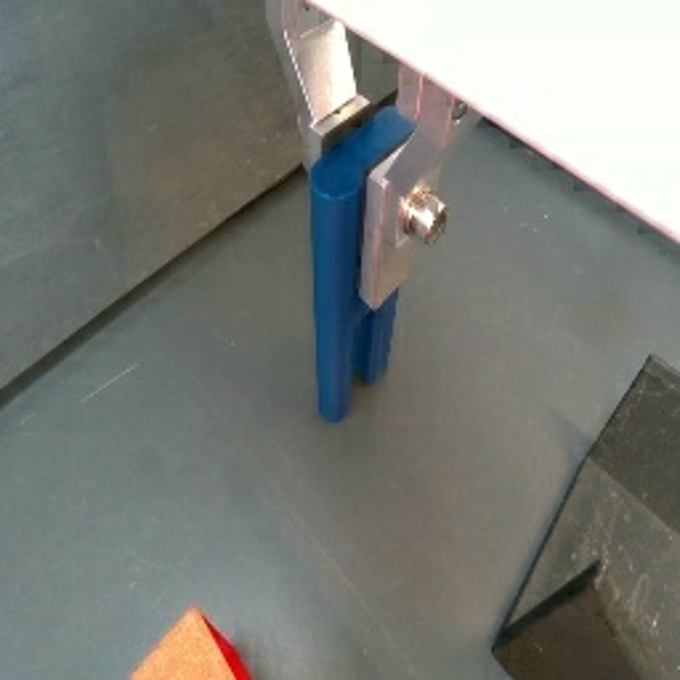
Find the depth of point (614, 482). In metres, please. Answer in JSON.
Answer: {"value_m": 0.174}
Depth estimate for point (367, 43), please. In metres, please. Answer in JSON.
Answer: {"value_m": 0.300}
In this picture, how far from the camera is point (399, 211), in metres? Answer in JSON.
Answer: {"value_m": 0.121}
Estimate how far from the lens point (349, 657) is. In metres, please. Answer in JSON.
Answer: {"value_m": 0.152}
what is distance of point (298, 33) to the camera
In metres, please. Answer in JSON.
Answer: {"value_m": 0.118}
